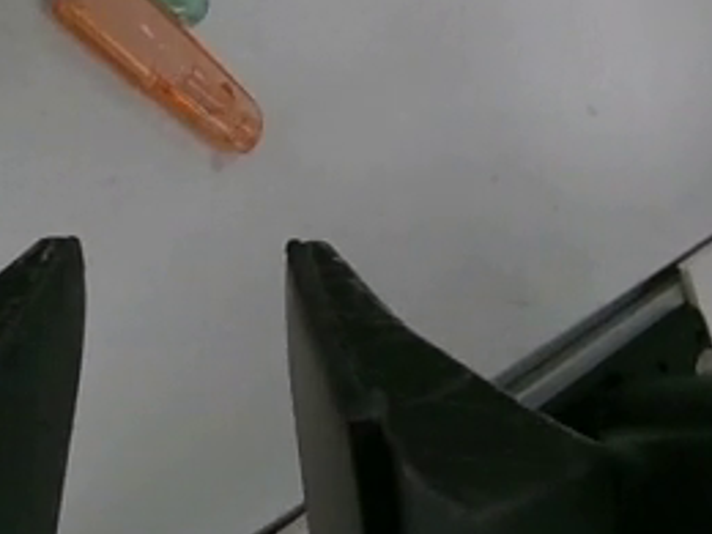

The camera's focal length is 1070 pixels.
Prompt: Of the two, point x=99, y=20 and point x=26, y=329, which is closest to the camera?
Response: Point x=26, y=329.

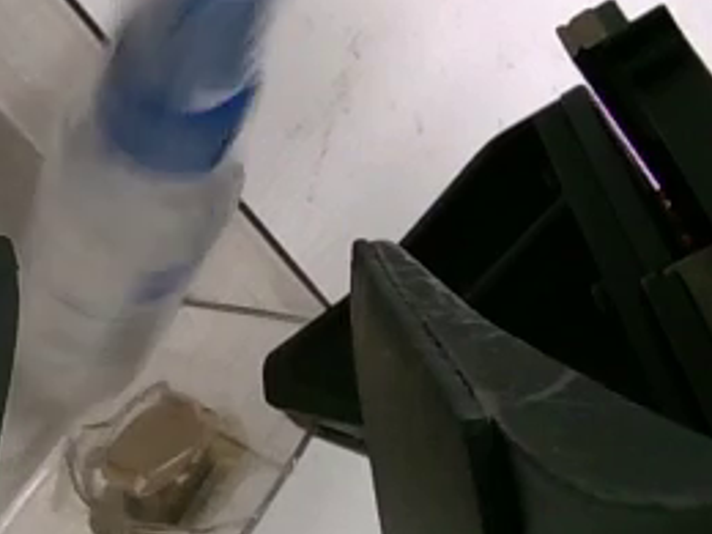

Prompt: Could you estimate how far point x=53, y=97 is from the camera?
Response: 24.6 cm.

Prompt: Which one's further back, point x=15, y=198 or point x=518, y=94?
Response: Point x=518, y=94.

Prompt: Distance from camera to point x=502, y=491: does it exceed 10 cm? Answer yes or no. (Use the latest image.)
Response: No.

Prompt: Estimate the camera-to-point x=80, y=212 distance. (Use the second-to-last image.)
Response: 31.9 cm.

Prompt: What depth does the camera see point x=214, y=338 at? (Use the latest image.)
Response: 28.2 cm.

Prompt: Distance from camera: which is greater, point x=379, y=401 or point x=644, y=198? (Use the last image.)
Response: Point x=644, y=198.

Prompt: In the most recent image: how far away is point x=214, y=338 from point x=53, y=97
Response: 7.7 cm.

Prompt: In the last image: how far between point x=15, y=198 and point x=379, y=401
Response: 14.4 cm.

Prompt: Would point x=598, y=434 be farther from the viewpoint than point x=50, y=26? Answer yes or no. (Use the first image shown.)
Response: Yes.

